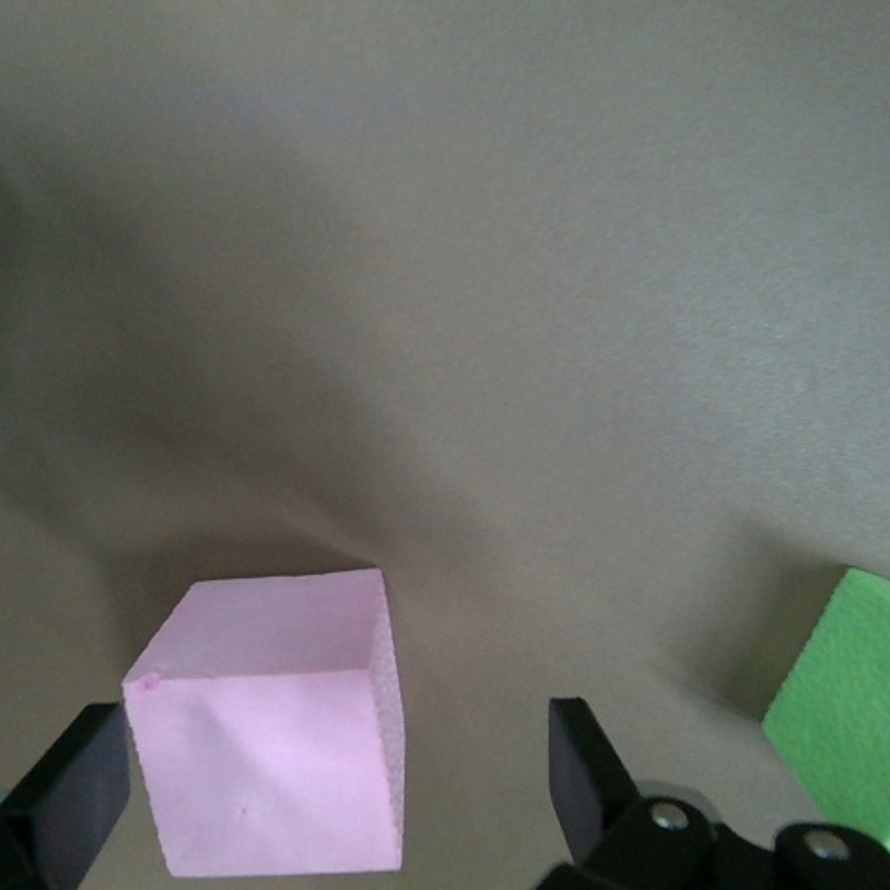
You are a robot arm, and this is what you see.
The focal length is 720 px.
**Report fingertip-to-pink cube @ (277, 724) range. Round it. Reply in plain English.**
Straight-line range from the fingertips to the pink cube @ (277, 724): 2 centimetres.

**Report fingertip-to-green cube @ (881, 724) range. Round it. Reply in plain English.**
Straight-line range from the fingertips to the green cube @ (881, 724): 14 centimetres.

